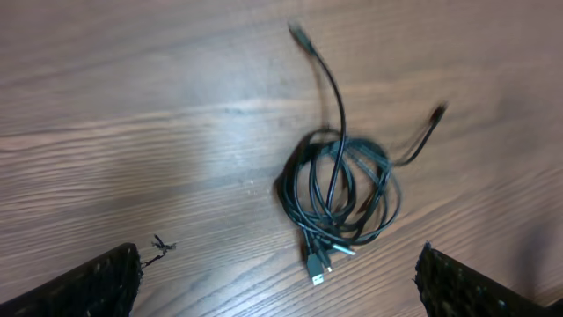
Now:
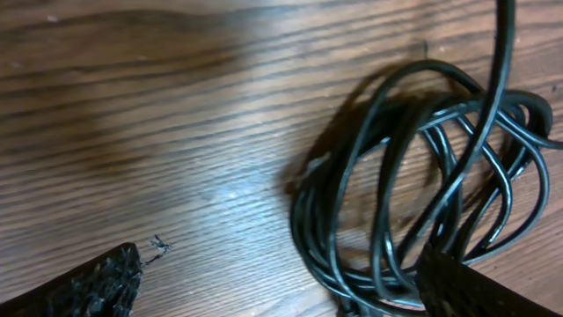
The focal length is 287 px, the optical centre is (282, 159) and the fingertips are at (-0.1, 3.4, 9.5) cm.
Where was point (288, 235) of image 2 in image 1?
[274, 209]
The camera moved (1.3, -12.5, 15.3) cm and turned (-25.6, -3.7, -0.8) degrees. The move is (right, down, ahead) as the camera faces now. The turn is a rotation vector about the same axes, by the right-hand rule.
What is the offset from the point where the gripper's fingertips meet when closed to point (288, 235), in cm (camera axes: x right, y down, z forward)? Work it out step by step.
Match in image 1: (274, 209)
Lens distortion: small
With the camera's turn undone = (274, 209) rotated by (25.6, 3.7, 0.8) degrees = (293, 78)
Disparity in y = 78 - 235 = -157 px
Pixels from centre = 78 - 159 = -81 px
Depth = (focal length * move down - pixels from centre * move ahead) / disparity = (287 * (-12.5) - (-81) * 15.3) / (-157) = (-3587.5 - (-1239.3)) / (-157) = -2348.2 / (-157) = 15.0 cm
Right of the camera = (x - centre x) * depth / focal length = (288 - 282) * 15.0 / 287 = 0.3 cm
Down from the camera = (y - centre y) * depth / focal length = (235 - 159) * 15.0 / 287 = 4.0 cm
From the fingertips = (right, down, depth) - fingertips = (0.3, 4.0, 15.0) - (-0.1, 3.4, 9.5) = (0.4, 0.6, 5.5) cm
Would the fingertips close on that exact spot? no
